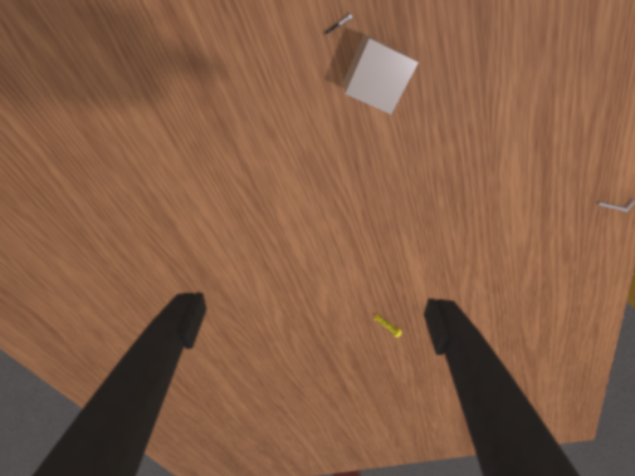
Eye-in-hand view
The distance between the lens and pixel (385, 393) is 0.577 m.
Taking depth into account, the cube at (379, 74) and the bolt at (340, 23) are 0.056 m apart.
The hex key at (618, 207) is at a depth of 0.362 m.
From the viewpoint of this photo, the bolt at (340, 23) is 0.271 m away.
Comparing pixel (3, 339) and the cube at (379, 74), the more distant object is pixel (3, 339).
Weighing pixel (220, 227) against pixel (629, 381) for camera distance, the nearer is pixel (220, 227).
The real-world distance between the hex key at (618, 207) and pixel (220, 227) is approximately 0.426 m.
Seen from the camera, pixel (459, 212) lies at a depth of 0.373 m.
